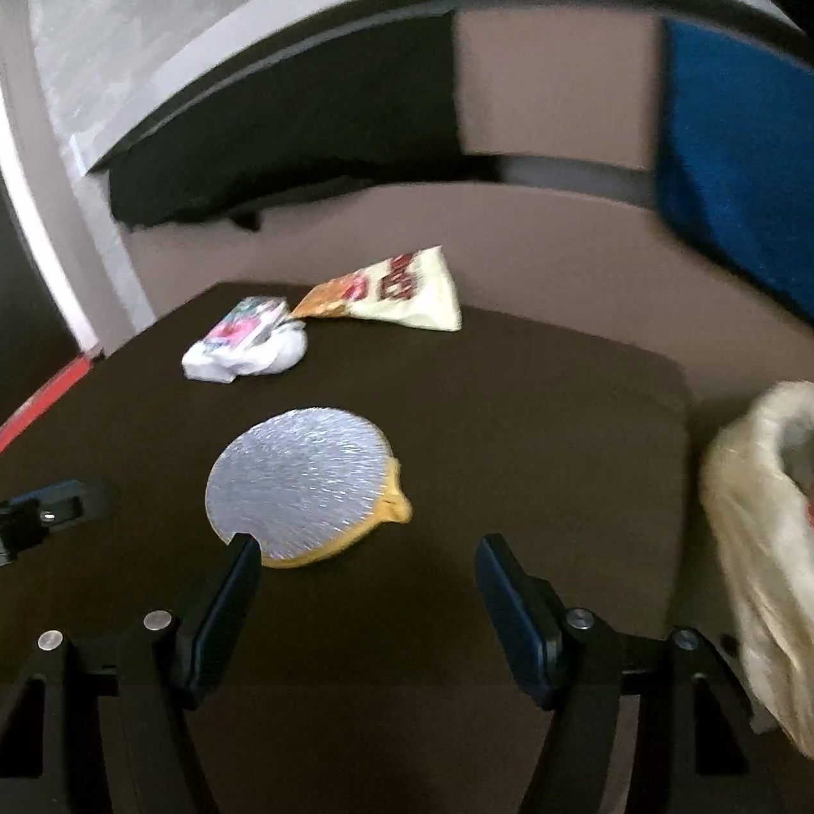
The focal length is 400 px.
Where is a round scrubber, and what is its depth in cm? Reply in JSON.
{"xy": [306, 481], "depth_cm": 20.6}
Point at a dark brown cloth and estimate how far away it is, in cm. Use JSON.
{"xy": [371, 708], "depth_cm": 13.1}
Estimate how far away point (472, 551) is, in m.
0.176
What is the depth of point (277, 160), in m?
0.321
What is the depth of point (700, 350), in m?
0.229
